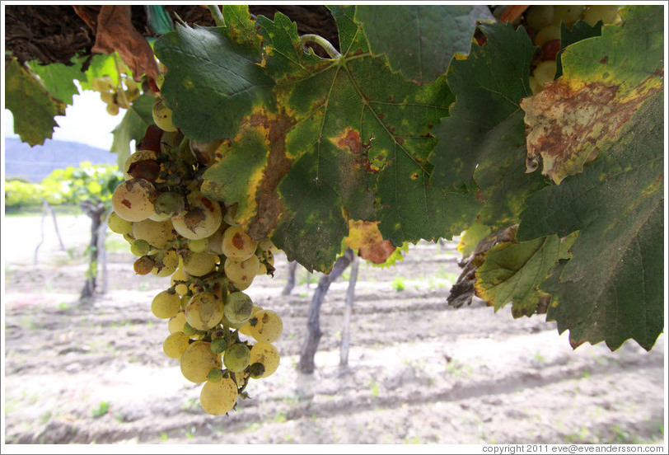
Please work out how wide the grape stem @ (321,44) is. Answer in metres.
0.004
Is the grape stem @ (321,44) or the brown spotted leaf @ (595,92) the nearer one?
brown spotted leaf
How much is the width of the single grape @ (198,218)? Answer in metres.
0.019
